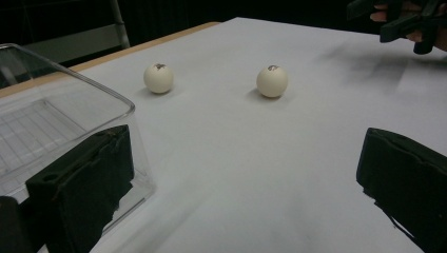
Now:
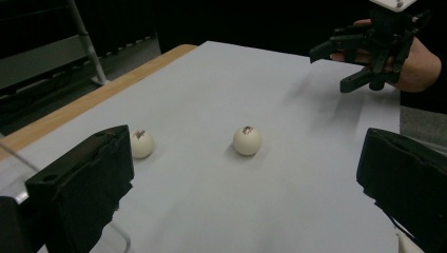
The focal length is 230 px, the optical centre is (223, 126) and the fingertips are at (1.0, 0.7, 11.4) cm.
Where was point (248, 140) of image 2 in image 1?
[272, 79]
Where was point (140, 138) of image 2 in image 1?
[160, 69]
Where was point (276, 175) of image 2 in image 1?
[302, 116]
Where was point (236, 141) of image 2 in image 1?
[260, 81]
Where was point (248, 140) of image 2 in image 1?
[273, 79]
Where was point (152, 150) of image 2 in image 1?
[171, 88]
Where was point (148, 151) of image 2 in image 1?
[167, 87]
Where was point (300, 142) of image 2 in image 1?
[331, 92]
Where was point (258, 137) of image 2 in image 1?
[285, 77]
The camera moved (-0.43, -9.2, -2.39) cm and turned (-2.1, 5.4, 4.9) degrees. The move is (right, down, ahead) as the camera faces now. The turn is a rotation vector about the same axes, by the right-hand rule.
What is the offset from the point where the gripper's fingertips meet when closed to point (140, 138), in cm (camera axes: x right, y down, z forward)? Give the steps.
Same point in image 1: (160, 69)
Lens distortion: small
Without the rotation = (160, 69) rotated by (2.1, -5.4, -4.9) degrees = (130, 65)
Disparity in y = 65 − 138 = -73 px
Pixels from centre = 65 − 126 = -61 px
Depth = (focal length × move down − pixels from centre × move ahead) ÷ disparity = (230 × (-9.2) − (-61) × (-2.39)) ÷ (-73) = (-2116 − 145.79) ÷ (-73) = -2261.79 ÷ (-73) = 31.0 cm
Right of the camera = (x − centre x) × depth ÷ focal length = (140 − 223) × 31.0 ÷ 230 = -11.2 cm
Down from the camera = (y − centre y) × depth ÷ focal length = (138 − 126) × 31.0 ÷ 230 = 1.6 cm
From the fingertips = (right, down, depth) − fingertips = (-11.2, 1.6, 31.0) − (1.0, 0.7, 11.4) = (-12.2, 0.9, 19.6) cm
Between the fingers? no
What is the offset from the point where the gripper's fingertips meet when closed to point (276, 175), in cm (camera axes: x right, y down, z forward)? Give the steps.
Same point in image 1: (302, 116)
Lens distortion: small
Without the rotation = (302, 116) rotated by (2.1, -5.4, -4.9) degrees = (277, 102)
Disparity in y = 102 − 175 = -73 px
Pixels from centre = 102 − 126 = -24 px
Depth = (focal length × move down − pixels from centre × move ahead) ÷ disparity = (230 × (-9.2) − (-24) × (-2.39)) ÷ (-73) = (-2116 − 57.36) ÷ (-73) = -2173.36 ÷ (-73) = 29.8 cm
Right of the camera = (x − centre x) × depth ÷ focal length = (276 − 223) × 29.8 ÷ 230 = 6.9 cm
Down from the camera = (y − centre y) × depth ÷ focal length = (175 − 126) × 29.8 ÷ 230 = 6.3 cm
From the fingertips = (right, down, depth) − fingertips = (6.9, 6.3, 29.8) − (1.0, 0.7, 11.4) = (5.9, 5.6, 18.4) cm
Between the fingers? no
